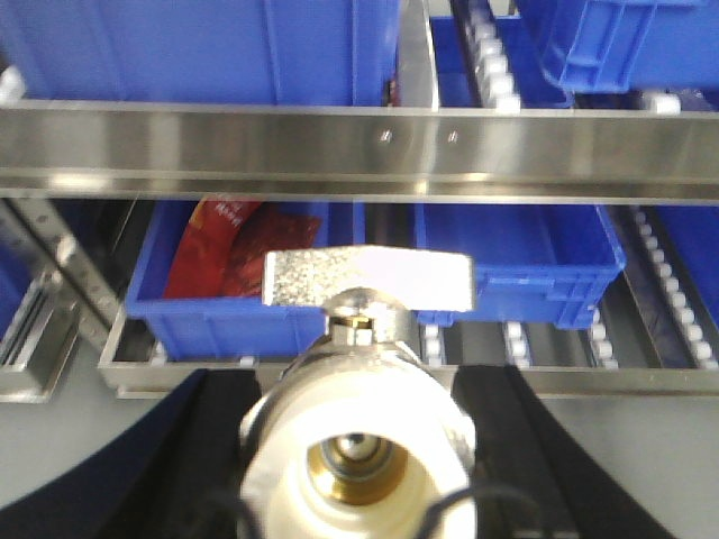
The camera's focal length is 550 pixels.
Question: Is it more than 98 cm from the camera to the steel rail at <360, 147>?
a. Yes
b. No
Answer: b. No

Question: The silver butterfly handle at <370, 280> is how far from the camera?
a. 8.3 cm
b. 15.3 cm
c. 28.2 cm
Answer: b. 15.3 cm

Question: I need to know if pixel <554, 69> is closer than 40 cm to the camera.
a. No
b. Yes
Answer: a. No

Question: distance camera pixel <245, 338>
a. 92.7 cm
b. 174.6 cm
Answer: a. 92.7 cm

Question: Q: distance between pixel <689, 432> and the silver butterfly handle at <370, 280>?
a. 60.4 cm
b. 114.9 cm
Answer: b. 114.9 cm

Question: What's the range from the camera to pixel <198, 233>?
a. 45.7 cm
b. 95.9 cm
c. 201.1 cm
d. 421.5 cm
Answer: b. 95.9 cm

